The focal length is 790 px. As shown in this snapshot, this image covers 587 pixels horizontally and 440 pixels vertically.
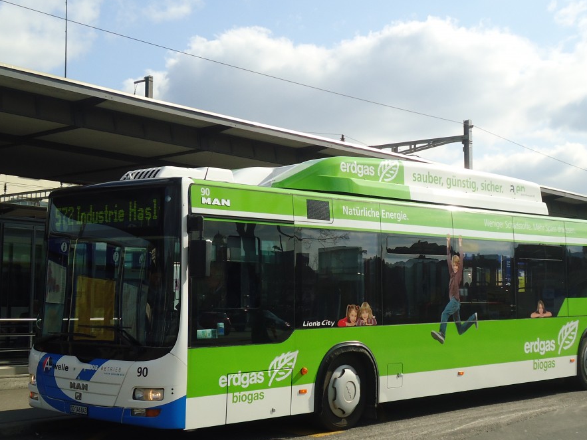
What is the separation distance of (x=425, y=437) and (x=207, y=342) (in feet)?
9.64

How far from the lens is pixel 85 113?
1432 cm

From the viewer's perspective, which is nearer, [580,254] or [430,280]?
[430,280]

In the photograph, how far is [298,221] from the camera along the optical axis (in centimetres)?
943

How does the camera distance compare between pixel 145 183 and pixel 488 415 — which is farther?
pixel 488 415

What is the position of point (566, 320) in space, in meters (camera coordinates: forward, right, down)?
(13.33, 4.71, 1.73)

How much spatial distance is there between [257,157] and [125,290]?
31.0 feet

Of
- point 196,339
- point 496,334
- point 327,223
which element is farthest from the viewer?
point 496,334

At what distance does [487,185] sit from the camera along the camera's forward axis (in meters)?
12.8

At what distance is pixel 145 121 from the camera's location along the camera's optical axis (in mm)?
15325

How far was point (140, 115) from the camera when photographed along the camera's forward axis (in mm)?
14683

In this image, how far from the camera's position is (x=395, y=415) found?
11341 mm

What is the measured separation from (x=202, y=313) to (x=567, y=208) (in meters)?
20.5

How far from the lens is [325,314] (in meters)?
9.55

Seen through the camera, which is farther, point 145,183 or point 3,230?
point 3,230

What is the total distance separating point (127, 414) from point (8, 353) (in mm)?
9158

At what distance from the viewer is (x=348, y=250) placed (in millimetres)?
9974

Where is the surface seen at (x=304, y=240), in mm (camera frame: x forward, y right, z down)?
(9454, 137, 252)

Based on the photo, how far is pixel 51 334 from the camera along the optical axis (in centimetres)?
899

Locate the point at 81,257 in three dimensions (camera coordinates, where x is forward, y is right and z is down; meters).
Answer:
(8.90, -2.37, 0.42)

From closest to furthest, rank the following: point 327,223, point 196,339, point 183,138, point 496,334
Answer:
1. point 196,339
2. point 327,223
3. point 496,334
4. point 183,138

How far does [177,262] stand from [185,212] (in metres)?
0.54

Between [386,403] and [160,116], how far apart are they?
21.1 feet
